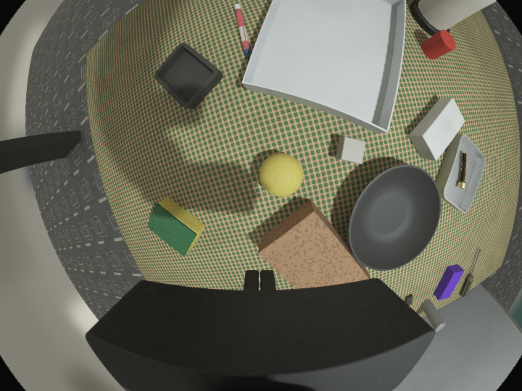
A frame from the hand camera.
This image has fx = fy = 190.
Give me the fingertip distance to the tray seen at (188, 76). A rough figure will do. Say it as you would aloud. -> Twelve inches
which closer to fingertip, the box seen at (310, 250) or pixel (154, 236) -> The box seen at (310, 250)
How far above or below the gripper's pointing line is the cube seen at (350, 150) in the wrist camera image? A rough figure will do. Say it as you would aloud. -> Up four inches
Please say if the bowl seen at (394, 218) is on the left or right of the tool. -> Right
How far do I need to slide sideways to line up with the ball? A rough figure will do. Say it as you would aloud. -> Right one inch
How far left or right, up or down, and forward or back must the fingertips move to reach the pen? A rough figure will do. Say it as you would aloud. -> Left one inch, up twelve inches, forward four inches
In the wrist camera image, does the gripper need to move up or down to point straight at the ball? -> Up
